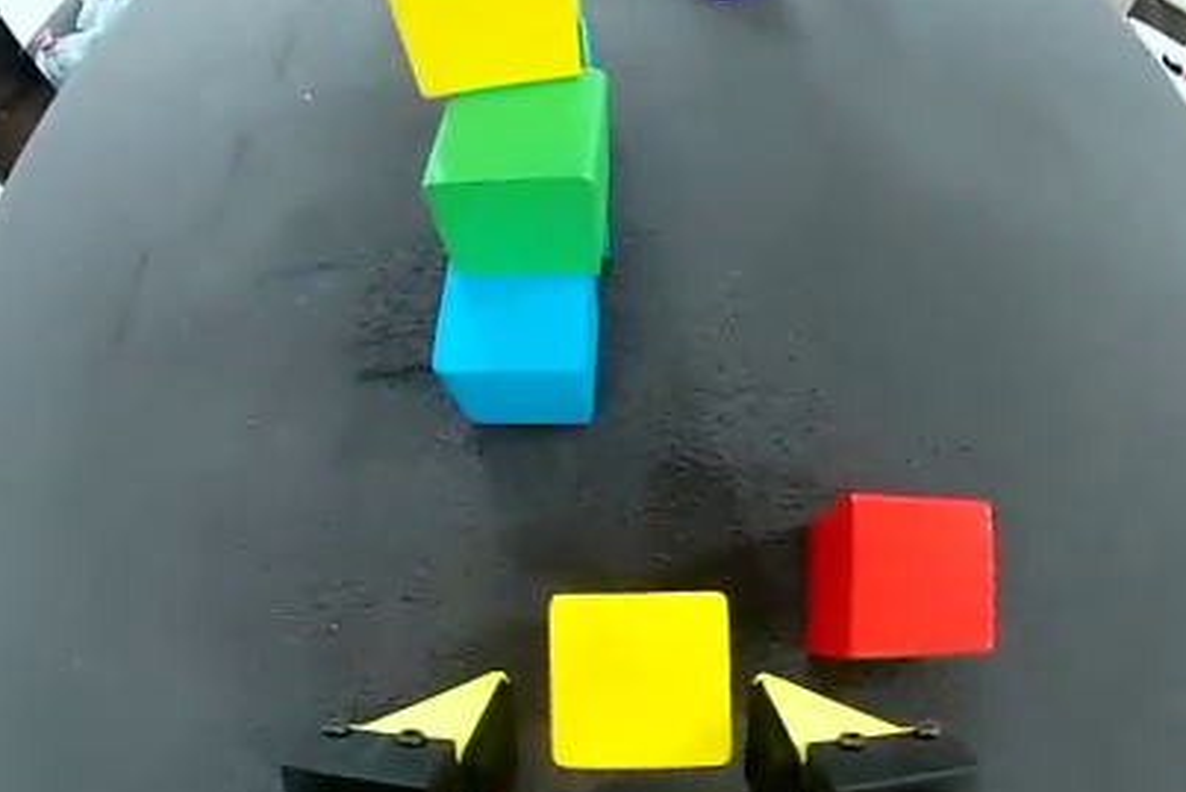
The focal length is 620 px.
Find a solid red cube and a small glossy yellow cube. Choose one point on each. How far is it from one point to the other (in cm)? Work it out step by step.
Solid red cube: pixel (902, 578), depth ≈ 10.7 cm
Small glossy yellow cube: pixel (640, 678), depth ≈ 9.8 cm
Difference across the image ≈ 5.1 cm
Depth difference = 10.7 − 9.8 = 0.9 cm
Total distance = √(difference across the image² + depth difference²) = √(5.1² + 0.9²) = 5.2 cm
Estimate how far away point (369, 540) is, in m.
0.137
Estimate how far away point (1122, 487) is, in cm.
13.7
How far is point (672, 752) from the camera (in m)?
0.094
